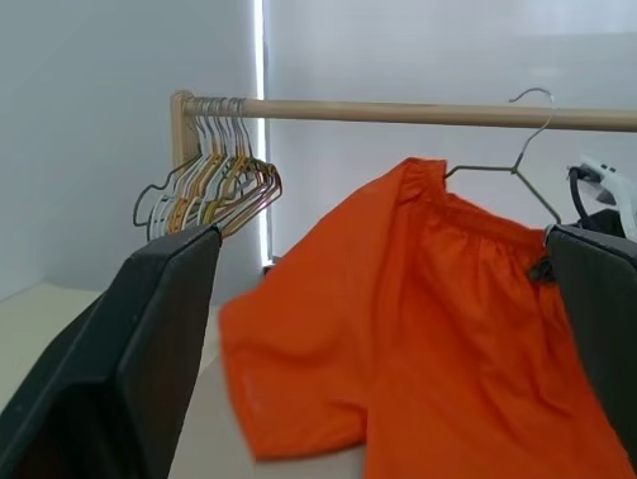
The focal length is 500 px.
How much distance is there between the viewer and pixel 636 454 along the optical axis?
0.077 meters

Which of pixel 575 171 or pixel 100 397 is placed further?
pixel 575 171

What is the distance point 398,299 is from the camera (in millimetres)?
486

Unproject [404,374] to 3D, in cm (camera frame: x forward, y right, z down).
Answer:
(47.3, 8.1, 12.5)

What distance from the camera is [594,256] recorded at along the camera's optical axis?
87 mm

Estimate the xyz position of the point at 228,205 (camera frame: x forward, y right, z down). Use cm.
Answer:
(80.7, -14.2, -5.5)

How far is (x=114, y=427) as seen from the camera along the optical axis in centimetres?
6.6

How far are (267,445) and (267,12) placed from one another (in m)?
1.051

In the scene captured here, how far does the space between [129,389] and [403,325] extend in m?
0.454

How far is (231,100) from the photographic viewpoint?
81.7 cm

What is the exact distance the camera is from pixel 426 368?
48.0 cm

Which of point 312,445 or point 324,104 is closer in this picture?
point 312,445

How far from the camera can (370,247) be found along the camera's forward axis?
481mm

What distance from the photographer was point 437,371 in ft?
1.569

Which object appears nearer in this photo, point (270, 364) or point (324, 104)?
point (270, 364)

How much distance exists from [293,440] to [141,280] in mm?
412

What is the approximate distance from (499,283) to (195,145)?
0.585 meters
